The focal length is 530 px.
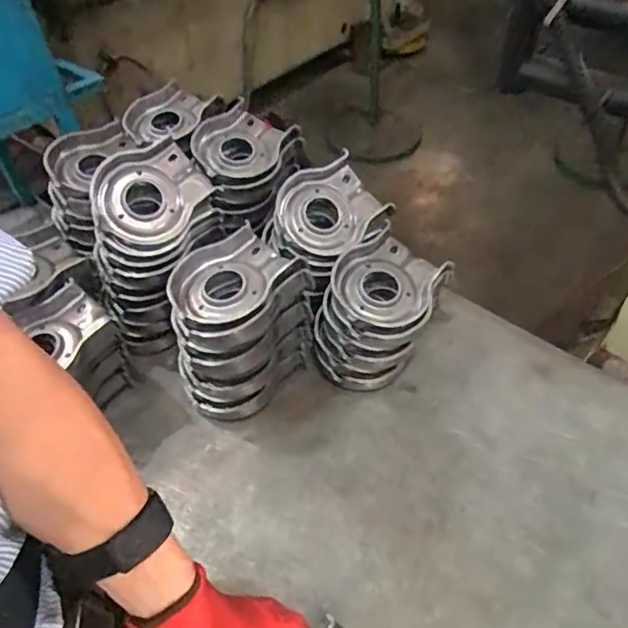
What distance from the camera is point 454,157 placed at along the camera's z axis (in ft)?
8.03

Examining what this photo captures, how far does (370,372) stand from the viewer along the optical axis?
22.34 inches

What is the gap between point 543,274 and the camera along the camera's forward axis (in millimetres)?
1553

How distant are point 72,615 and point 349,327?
1.105ft

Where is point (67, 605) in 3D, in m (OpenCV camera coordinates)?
(-0.146, 0.173, 0.317)

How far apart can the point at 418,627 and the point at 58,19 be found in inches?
82.31

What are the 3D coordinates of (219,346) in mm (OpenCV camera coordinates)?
(-90, 30, 505)

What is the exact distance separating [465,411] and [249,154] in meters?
0.40

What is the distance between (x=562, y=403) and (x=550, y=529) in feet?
0.47

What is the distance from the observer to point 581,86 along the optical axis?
435 millimetres

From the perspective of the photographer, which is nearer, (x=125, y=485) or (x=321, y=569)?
(x=125, y=485)

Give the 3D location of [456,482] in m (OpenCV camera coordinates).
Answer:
(0.137, 0.162, 0.515)

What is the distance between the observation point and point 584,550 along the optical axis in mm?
468

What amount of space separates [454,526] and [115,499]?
12.37 inches

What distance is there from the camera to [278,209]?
584 mm

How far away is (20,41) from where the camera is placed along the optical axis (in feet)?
3.60

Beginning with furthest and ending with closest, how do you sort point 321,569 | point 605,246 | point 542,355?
point 605,246, point 542,355, point 321,569

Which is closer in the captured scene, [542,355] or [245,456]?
[245,456]

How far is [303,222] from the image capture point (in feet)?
1.96

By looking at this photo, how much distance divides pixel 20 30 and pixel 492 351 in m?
1.12

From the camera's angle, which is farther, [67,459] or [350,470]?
[350,470]

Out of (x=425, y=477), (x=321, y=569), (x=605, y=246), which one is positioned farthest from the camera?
(x=605, y=246)

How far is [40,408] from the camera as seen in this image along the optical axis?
286mm
